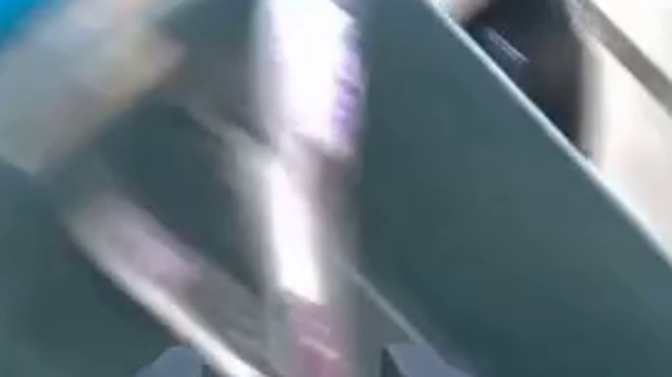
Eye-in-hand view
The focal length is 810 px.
How far are the grey bin at <583, 286> and the point at <177, 246> from each other? Answer in meters.
Answer: about 0.10 m
Tell me how far into the scene the grey bin at <583, 286> sits, measured from the camera. Answer in meters.
Answer: about 0.21 m
How far apart are the point at <618, 323> and the point at <107, 23> in real space, point to point? Answer in meters.
Answer: about 0.16 m
Camera-to-point at <107, 23> range? Answer in meters.
Answer: about 0.23 m
what depth is the point at <241, 276> at
Answer in meters.
Answer: about 0.21 m
Camera distance of the point at <658, 261>? Answer in meters.
Answer: about 0.20 m
The point at <88, 288> to the point at <658, 261>, how far? Answer in meters.
Answer: about 0.14 m
what is distance of the point at <618, 323> to the camera
Answer in meters.
Answer: about 0.21 m
